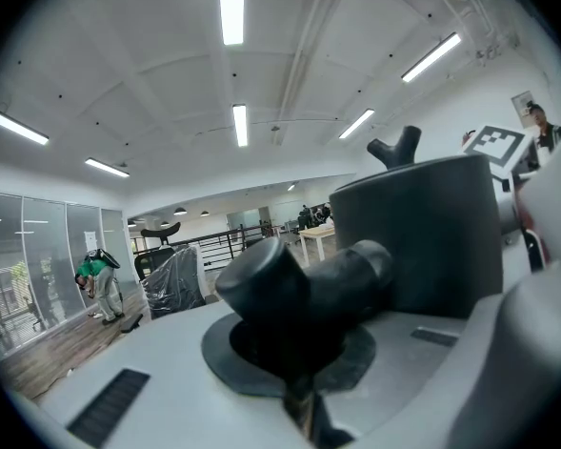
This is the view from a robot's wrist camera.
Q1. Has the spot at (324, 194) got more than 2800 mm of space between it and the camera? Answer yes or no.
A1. yes

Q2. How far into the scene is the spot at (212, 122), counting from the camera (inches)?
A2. 109.8 in

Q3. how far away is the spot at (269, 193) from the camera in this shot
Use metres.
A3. 5.417 m

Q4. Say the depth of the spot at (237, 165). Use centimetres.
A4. 389.2 cm

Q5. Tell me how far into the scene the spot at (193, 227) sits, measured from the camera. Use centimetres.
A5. 497.1 cm

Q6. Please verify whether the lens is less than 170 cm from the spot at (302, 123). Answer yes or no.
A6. no

